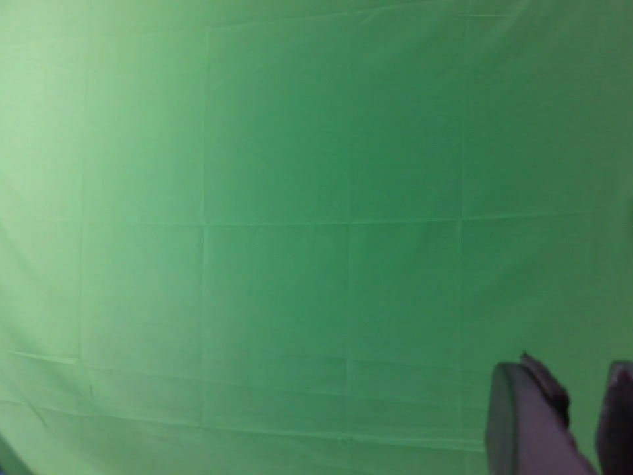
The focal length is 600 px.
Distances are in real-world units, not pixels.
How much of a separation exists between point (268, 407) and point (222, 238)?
21.1cm

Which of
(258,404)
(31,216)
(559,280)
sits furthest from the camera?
(31,216)

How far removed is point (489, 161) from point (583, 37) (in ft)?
0.511

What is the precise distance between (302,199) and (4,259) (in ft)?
1.458

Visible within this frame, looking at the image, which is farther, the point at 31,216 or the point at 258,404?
the point at 31,216

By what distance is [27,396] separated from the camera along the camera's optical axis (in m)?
0.831

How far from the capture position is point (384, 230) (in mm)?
673

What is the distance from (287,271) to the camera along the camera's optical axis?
2.330 feet

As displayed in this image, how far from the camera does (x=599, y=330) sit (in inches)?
23.59

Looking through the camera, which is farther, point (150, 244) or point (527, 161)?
point (150, 244)

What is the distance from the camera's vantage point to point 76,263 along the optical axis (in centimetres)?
81.1

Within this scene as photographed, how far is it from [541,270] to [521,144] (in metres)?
0.135

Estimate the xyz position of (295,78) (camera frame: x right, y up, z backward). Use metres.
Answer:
(-0.025, 0.188, -0.714)

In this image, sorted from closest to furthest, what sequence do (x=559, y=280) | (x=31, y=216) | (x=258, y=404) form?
(x=559, y=280), (x=258, y=404), (x=31, y=216)

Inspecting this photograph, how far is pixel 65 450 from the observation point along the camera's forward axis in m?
0.808

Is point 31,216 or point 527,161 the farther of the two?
point 31,216

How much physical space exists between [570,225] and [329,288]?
272 millimetres

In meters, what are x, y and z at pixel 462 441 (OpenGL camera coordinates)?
(0.158, -0.221, -0.639)

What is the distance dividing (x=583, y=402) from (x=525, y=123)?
11.66 inches

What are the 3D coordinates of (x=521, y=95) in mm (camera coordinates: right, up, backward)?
(218, 150, -629)

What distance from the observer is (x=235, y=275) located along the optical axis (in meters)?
0.732

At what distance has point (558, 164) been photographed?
61.6cm

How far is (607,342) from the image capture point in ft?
1.957
